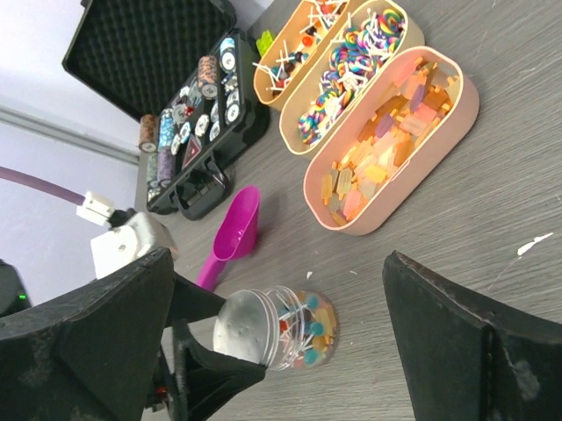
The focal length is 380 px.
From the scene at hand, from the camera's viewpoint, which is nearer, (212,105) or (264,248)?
(264,248)

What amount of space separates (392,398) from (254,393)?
198mm

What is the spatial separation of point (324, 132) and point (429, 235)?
0.611 ft

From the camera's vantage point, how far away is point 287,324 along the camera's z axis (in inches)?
14.02

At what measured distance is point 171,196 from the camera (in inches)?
27.37

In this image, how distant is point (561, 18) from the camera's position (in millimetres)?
301

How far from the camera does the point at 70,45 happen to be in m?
0.722

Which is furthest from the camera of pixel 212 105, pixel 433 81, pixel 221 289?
pixel 212 105

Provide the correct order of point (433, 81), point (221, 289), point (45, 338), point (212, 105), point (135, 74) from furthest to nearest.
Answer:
1. point (135, 74)
2. point (212, 105)
3. point (221, 289)
4. point (433, 81)
5. point (45, 338)

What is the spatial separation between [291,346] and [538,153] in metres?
0.264

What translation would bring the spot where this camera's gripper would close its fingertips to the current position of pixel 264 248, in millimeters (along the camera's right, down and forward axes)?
(-21, 33, 373)

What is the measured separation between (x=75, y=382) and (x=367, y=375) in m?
0.324

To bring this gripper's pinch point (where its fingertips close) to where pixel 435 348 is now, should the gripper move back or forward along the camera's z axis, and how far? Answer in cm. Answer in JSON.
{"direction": "back", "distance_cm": 4.9}

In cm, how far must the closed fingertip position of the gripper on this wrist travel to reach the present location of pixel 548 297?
22.4

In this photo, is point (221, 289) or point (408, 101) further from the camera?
point (221, 289)

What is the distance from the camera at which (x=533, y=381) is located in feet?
0.199

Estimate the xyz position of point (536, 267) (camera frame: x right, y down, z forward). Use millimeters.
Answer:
(186, 41, 272)

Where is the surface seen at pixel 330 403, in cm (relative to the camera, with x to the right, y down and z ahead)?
(5.0, 19.5, 37.7)

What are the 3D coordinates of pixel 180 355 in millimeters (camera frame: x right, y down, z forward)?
(-68, 98, 255)

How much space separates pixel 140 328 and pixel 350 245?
31.5 centimetres

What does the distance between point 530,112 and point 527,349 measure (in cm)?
30.5

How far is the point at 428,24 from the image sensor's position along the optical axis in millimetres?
402

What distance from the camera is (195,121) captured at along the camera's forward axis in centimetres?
67.8

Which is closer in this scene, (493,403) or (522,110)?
(493,403)

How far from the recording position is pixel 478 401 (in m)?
0.078

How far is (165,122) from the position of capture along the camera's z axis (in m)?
0.758

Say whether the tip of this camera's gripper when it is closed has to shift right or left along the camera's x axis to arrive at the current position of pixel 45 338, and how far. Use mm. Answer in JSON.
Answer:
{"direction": "left", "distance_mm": 43}
